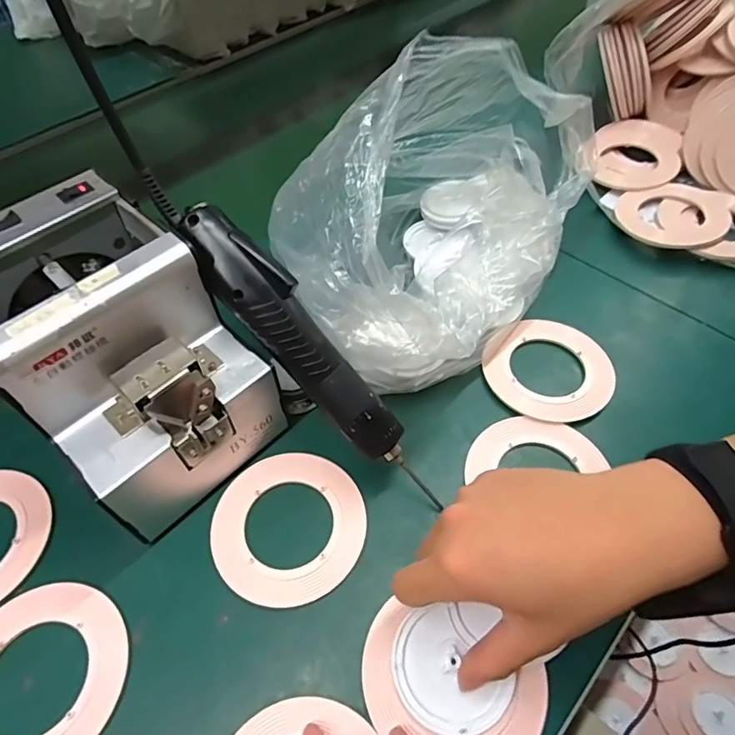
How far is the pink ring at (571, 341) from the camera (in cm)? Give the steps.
Endpoints: (483, 371), (615, 371)
True span ≈ 10.7 cm
Apparent span = 615 - 483 = 132 px
Focal length ≈ 510 px
Distance from the camera = focal length × true span / apparent span = 510 × 10.7 / 132 = 41.3 cm
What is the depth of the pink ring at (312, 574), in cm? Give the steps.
Endpoints: (210, 530), (367, 530)
True span ≈ 10.6 cm
Apparent span = 367 - 210 = 157 px
Distance from the camera = focal length × true span / apparent span = 510 × 10.6 / 157 = 34.4 cm
